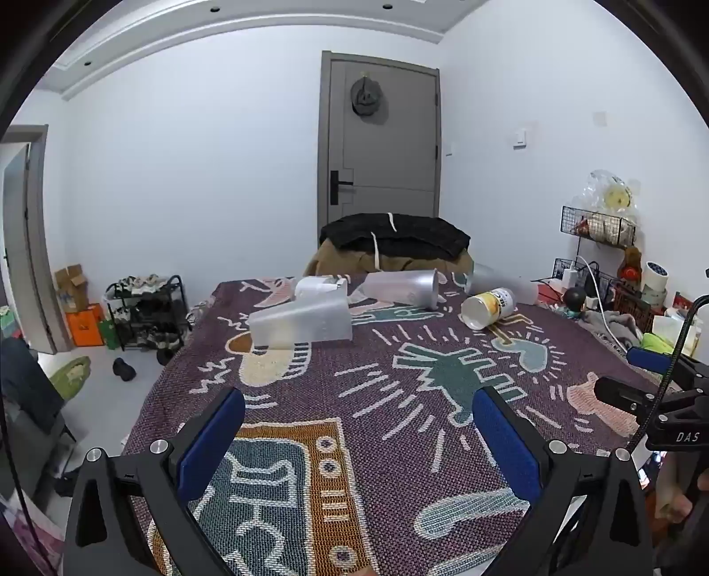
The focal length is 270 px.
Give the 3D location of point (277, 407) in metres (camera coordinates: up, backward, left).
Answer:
(-0.114, -0.290, 0.092)

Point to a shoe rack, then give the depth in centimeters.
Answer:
(146, 310), 150.4 centimeters

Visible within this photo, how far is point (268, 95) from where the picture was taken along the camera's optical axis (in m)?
1.324

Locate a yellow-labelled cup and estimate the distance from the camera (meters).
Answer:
(487, 306), 0.442 meters

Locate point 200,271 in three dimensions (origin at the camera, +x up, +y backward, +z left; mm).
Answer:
(255, -1696, 1113)

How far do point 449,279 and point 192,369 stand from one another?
602 mm

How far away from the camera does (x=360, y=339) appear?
44.0 centimetres

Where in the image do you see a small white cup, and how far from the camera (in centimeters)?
[317, 285], 50.8 centimeters

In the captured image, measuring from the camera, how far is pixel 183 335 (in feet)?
5.441

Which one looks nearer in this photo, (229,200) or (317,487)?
(317,487)

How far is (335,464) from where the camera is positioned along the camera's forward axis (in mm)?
221

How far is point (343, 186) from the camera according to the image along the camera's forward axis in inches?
66.58

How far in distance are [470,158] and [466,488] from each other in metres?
1.711

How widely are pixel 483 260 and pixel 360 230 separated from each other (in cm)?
93.7

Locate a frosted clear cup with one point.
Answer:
(301, 321)

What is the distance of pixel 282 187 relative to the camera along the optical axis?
1615 mm

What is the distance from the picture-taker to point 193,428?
69 millimetres

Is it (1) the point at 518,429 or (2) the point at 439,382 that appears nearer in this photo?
(1) the point at 518,429

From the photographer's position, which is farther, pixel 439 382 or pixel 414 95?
pixel 414 95

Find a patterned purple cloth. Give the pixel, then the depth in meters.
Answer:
(377,426), 0.269 meters

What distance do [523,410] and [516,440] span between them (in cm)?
27.2

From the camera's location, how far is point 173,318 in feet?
5.113
